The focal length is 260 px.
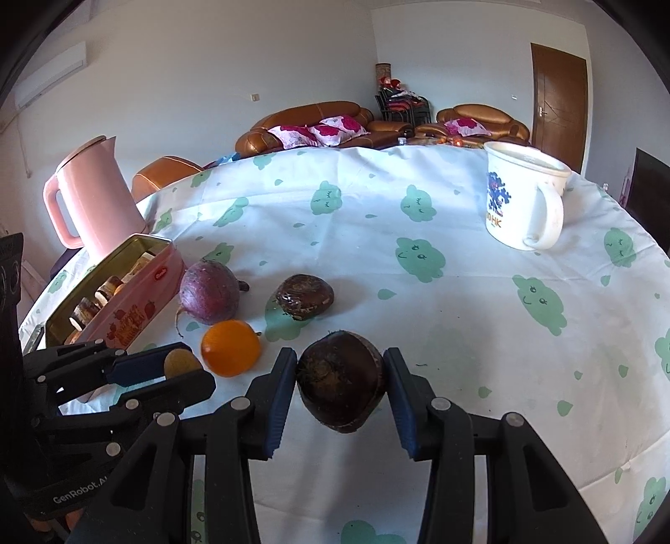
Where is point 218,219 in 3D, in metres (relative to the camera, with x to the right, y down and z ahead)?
(-0.184, -0.106, 0.358)

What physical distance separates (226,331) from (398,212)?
0.775ft

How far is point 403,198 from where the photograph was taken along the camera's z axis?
31.1 cm

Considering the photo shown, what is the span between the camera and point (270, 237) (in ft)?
0.939

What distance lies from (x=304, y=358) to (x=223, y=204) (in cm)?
34.9

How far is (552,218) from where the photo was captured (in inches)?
6.03

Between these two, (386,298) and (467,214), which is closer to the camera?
(386,298)

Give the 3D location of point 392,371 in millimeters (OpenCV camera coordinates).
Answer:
(22, 34, 99)

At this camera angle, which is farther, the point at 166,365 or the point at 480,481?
the point at 166,365

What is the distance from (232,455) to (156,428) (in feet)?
0.095

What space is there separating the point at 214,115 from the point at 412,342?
286.9cm

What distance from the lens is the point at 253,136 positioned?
84.70 inches

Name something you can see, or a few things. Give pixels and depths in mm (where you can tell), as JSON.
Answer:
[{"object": "pink kettle", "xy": [94, 201]}, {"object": "small fruit", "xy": [181, 362], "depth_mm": 117}, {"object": "white mug", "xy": [521, 201], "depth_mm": 185}, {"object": "dark brown round fruit", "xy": [341, 385], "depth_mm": 100}]

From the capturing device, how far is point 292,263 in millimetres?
241

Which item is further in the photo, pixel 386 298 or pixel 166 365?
pixel 386 298

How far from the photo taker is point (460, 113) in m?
2.649

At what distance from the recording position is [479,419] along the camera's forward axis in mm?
70

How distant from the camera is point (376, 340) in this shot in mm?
164
